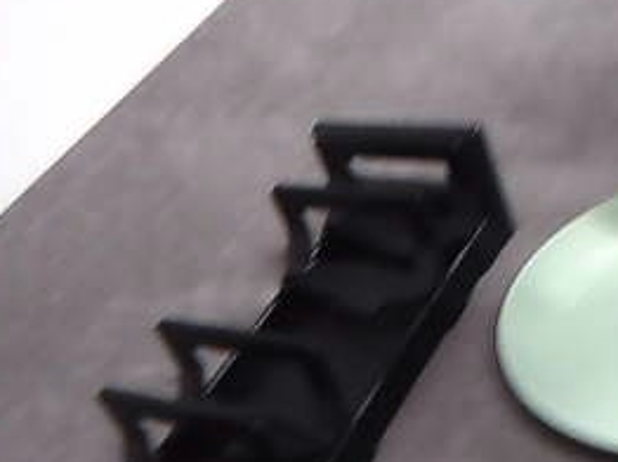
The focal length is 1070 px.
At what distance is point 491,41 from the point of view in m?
0.831

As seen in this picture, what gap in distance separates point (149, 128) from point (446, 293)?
399 millimetres

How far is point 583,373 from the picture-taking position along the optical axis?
0.526 metres

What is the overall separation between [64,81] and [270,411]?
477 millimetres

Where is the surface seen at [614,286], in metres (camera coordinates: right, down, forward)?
(0.166, 0.030, 0.567)

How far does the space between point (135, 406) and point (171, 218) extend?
28.0 centimetres

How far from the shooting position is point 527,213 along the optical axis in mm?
651

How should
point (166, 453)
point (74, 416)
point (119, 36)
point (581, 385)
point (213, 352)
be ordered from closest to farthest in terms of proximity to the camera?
point (581, 385)
point (166, 453)
point (213, 352)
point (74, 416)
point (119, 36)

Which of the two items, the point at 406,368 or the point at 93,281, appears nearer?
the point at 406,368

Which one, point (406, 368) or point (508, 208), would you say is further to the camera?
point (508, 208)

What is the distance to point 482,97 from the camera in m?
0.770

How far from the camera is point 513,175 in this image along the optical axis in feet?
2.250

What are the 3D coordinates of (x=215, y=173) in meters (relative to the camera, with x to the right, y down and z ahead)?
(-0.068, -0.043, 0.819)

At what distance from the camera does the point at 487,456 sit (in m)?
0.512

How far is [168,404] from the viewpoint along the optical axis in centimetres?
51.2

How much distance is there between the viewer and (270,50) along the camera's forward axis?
949 millimetres

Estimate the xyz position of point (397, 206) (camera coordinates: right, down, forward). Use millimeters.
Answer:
(48, -14, 584)

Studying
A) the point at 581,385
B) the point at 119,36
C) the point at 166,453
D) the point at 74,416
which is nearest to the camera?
the point at 581,385

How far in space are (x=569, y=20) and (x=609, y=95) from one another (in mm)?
120

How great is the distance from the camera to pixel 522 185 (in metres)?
0.673

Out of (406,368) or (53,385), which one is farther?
(53,385)

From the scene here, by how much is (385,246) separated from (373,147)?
6.0 centimetres

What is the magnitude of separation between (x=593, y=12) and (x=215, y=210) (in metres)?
0.322
